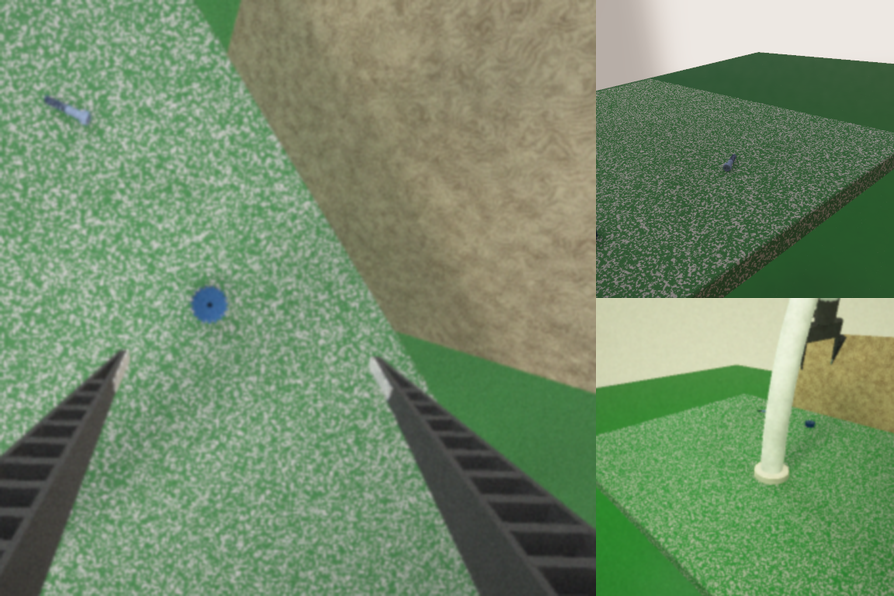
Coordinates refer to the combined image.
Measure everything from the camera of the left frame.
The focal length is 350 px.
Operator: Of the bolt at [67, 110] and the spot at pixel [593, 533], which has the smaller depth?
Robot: The spot at pixel [593, 533]
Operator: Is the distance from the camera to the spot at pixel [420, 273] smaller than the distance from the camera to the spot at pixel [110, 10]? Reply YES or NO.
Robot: NO
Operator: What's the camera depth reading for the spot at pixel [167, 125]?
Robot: Roughly 32.3 centimeters
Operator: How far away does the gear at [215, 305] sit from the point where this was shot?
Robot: Roughly 34.2 centimeters
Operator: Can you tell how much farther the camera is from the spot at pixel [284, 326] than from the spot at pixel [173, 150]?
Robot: Roughly 6.2 centimeters
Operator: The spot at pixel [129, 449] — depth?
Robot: Roughly 34.2 centimeters
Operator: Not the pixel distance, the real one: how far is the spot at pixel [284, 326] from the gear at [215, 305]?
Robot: Roughly 8.5 centimeters
